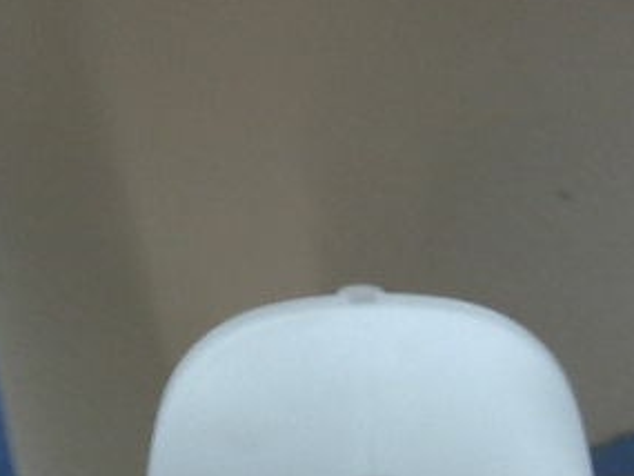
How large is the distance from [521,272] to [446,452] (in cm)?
9.1

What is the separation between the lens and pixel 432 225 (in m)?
0.207

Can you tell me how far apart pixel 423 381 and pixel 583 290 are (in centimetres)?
9.7

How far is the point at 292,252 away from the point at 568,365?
0.203ft

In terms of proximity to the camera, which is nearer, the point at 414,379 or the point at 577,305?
the point at 414,379

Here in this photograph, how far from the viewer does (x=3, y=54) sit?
0.194 meters

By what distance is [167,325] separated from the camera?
204mm

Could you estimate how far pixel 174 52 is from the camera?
197 millimetres

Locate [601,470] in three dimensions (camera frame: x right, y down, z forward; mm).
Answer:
(59, 49, 217)

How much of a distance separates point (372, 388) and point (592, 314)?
101 millimetres

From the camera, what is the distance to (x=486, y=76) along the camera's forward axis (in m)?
0.205

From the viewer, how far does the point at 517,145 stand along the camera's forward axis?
0.678ft

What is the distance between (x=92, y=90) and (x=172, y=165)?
2.1 centimetres

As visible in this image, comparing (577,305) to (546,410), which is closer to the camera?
(546,410)

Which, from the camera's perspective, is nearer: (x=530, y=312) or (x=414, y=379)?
(x=414, y=379)

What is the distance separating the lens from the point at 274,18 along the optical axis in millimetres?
199

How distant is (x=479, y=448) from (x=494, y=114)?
9.6 centimetres

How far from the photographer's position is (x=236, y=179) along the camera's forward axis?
0.202 m

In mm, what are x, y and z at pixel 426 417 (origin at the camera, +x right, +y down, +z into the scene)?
(13, 22, 124)

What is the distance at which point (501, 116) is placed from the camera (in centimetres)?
20.6

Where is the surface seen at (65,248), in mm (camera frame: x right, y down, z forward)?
(-49, 2, 200)
